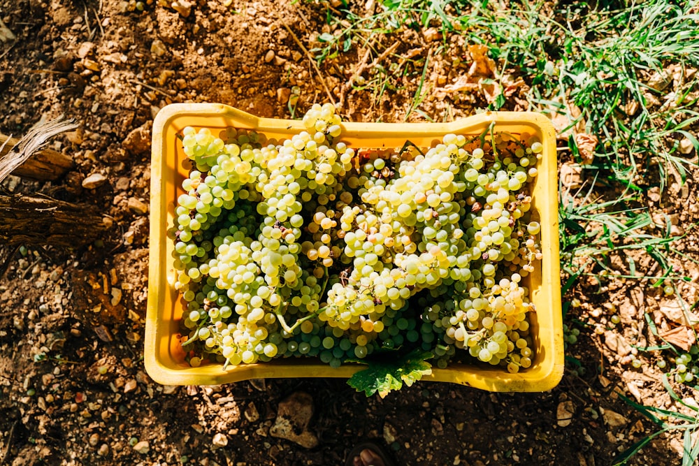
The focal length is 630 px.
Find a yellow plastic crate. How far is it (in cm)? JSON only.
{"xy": [357, 137], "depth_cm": 78.9}
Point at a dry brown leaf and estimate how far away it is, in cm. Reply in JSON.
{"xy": [477, 77], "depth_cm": 101.0}
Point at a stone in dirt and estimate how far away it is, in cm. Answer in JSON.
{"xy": [295, 420], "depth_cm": 95.7}
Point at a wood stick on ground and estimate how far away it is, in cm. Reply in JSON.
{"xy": [311, 61], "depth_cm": 101.1}
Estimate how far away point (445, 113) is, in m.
1.00
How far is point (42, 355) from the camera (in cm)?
97.5
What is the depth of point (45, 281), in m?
0.98
